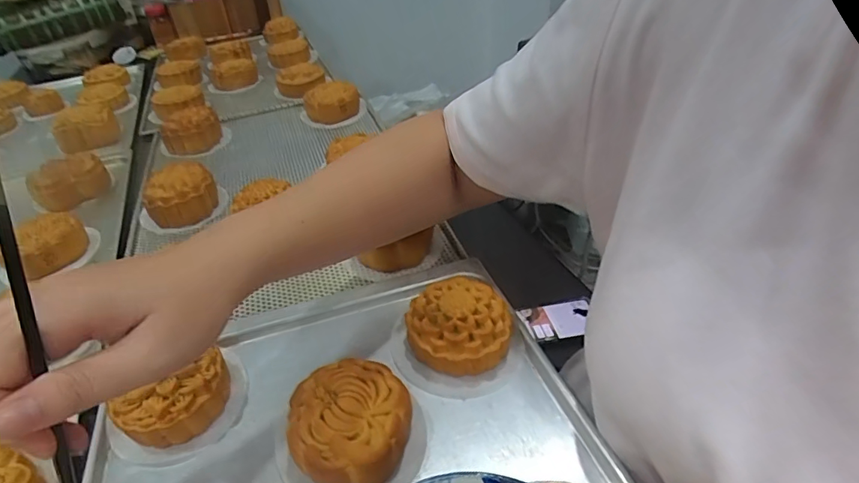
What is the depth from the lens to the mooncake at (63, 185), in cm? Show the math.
Edges: (33, 199), (104, 164)
Real span across the line of sight ~ 9.8 cm
Apparent span = sqrt((104 - 33)**2 + (199 - 164)**2) = 79 px
Focal length ~ 480 px
Depth = focal length * real span / apparent span = 480 * 9.8 / 79 = 59.5 cm
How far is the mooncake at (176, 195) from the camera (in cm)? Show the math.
Edges: (142, 195), (218, 195)
Real span across the line of sight ~ 8.4 cm
Apparent span = 218 - 142 = 76 px
Depth = focal length * real span / apparent span = 480 * 8.4 / 76 = 53.1 cm
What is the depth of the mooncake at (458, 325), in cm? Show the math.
Edges: (404, 323), (513, 323)
Real span across the line of sight ~ 8.0 cm
Apparent span = 513 - 404 = 109 px
Depth = focal length * real span / apparent span = 480 * 8.0 / 109 = 35.2 cm
